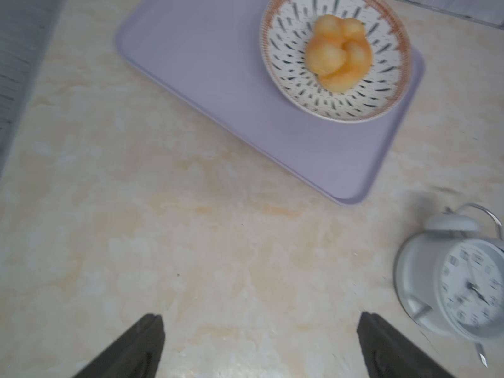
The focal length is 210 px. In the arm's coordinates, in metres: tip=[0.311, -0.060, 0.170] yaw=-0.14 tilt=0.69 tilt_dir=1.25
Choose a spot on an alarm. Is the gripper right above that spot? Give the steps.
Alarm: pixel (466, 284)
Spot straight below the gripper: (233, 274)
Error right in the image ~ 0.251 m
Error up in the image ~ -0.009 m
Image right, in the arm's axes = (cos(yaw), sin(yaw)) = (cos(-0.14), sin(-0.14)) = (0.990, -0.140)
Image up, in the arm's axes = (-sin(yaw), cos(yaw)) = (0.140, 0.990)
Move = error right * image right + error up * image up = 0.251 * (0.990, -0.140) + (-0.009) * (0.140, 0.990) = (0.247, -0.044) m
Goal = tip + move = (0.311, -0.060) + (0.247, -0.044) = (0.558, -0.104) m
Length of the move = sqrt(0.247**2 + (-0.044)**2) = 0.251 m
Lined up (within 0.02 m)? 0.251 >= 0.02, so no
